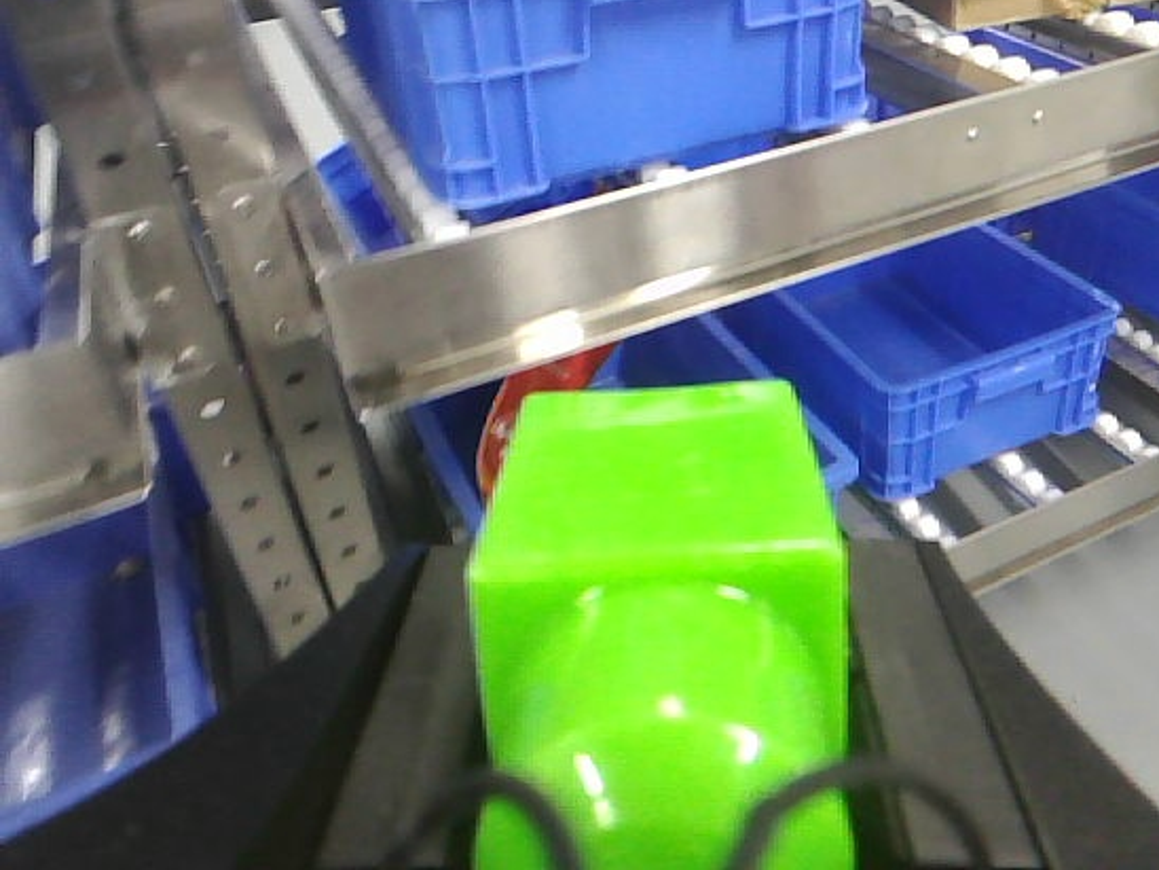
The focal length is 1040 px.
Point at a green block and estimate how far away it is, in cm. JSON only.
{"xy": [646, 490], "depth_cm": 10.2}
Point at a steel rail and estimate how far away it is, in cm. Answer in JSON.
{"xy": [847, 191], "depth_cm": 69.3}
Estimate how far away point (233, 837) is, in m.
0.07
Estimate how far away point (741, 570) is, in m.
0.09
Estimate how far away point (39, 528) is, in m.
0.58
